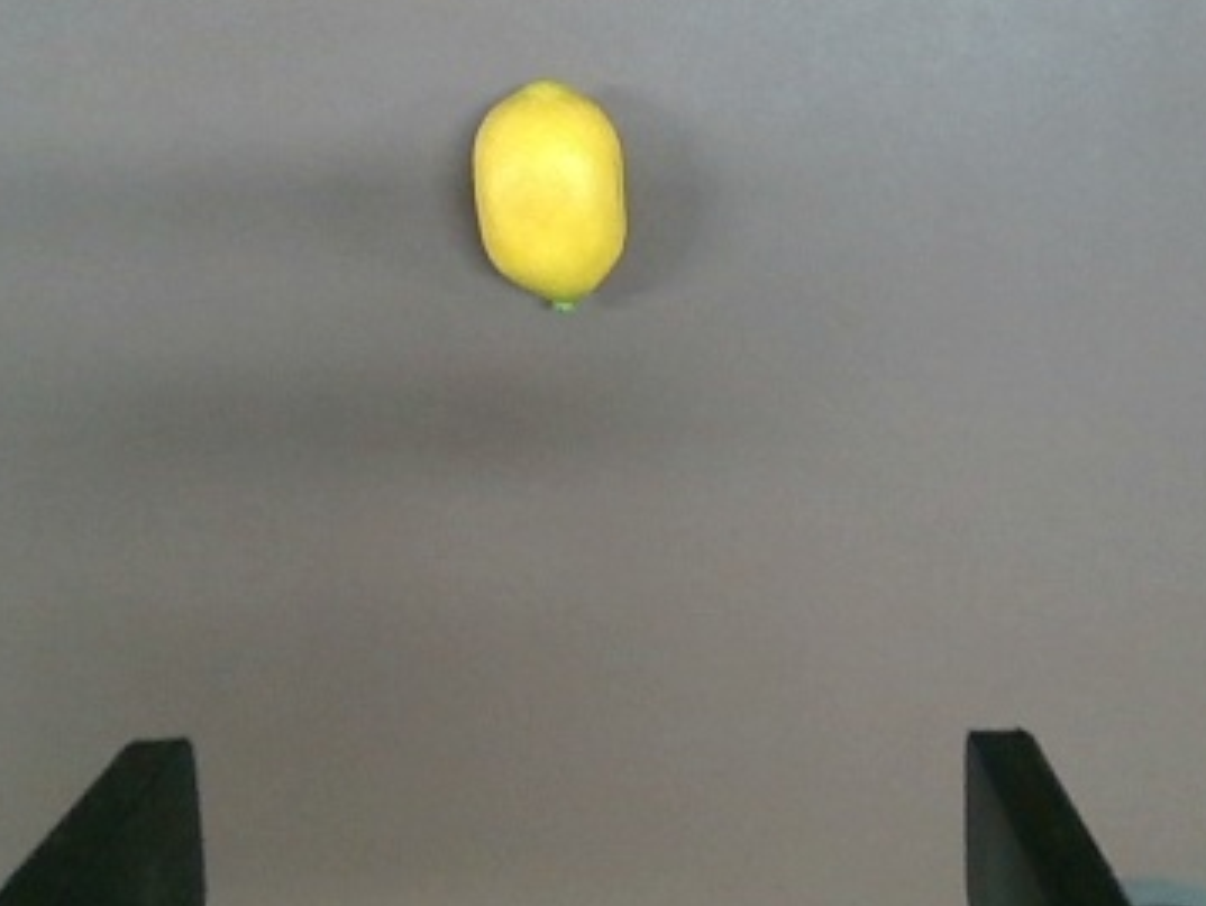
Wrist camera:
width across the lemon: 5.7 cm
distance from camera to the lemon: 50.2 cm
length estimate for the lemon: 9.0 cm
